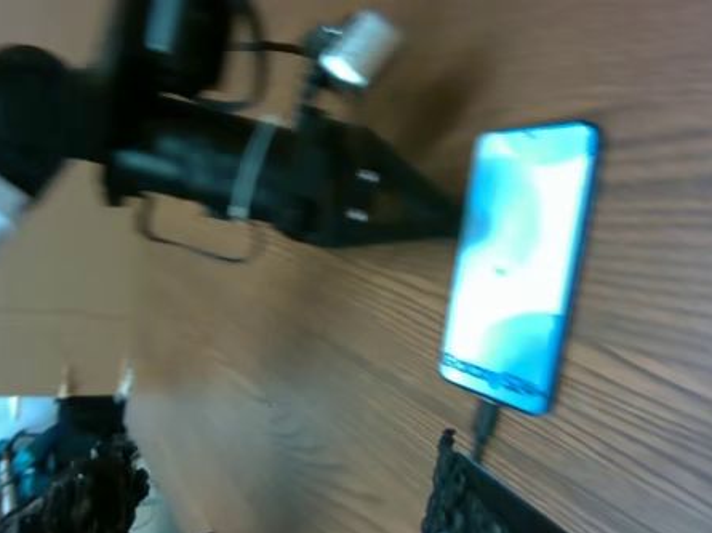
Give your best guess for how wide the phone is. [millimetres] No need to be exact.
73
How much length does the phone have, in millimetres? No need to be exact.
157
